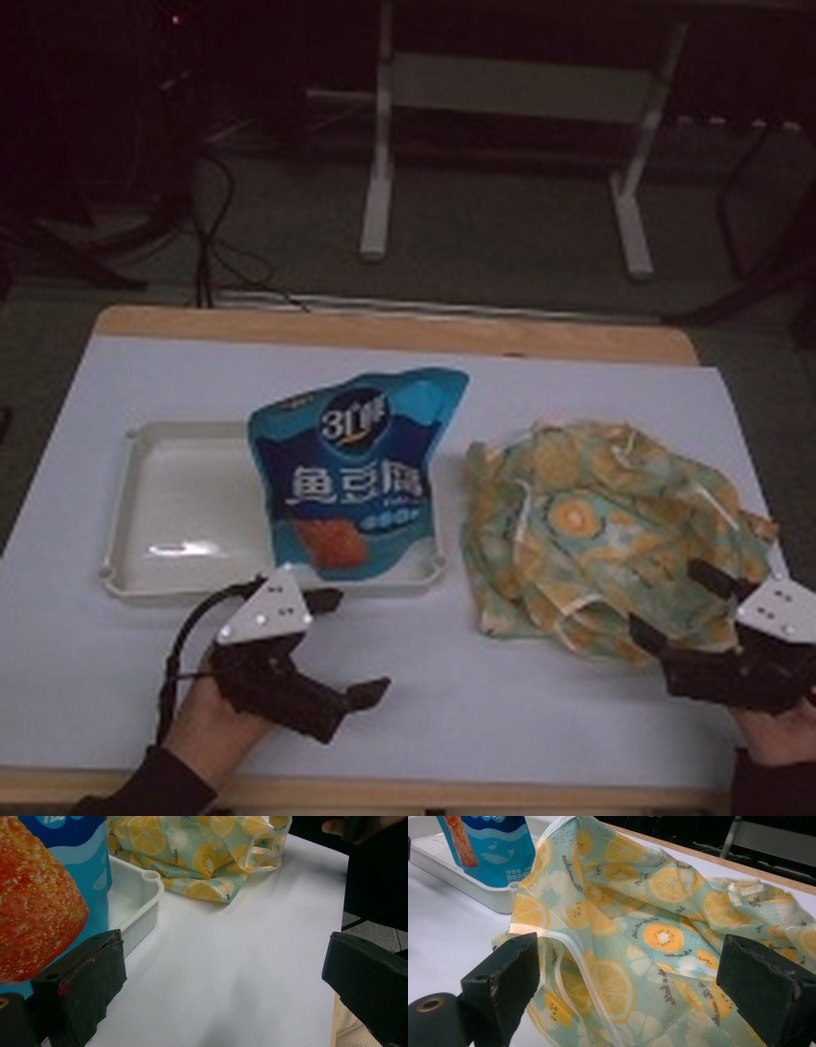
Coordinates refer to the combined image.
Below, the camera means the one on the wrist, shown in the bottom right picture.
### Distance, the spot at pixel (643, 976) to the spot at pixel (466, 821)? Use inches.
9.8 inches.

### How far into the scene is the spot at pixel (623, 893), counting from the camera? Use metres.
0.279 metres.

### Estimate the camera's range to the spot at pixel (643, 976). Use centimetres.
16.0 centimetres.

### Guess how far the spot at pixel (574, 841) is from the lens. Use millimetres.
176 millimetres.

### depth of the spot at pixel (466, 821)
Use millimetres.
248 millimetres.

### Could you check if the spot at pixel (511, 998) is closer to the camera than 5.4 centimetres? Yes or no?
No.

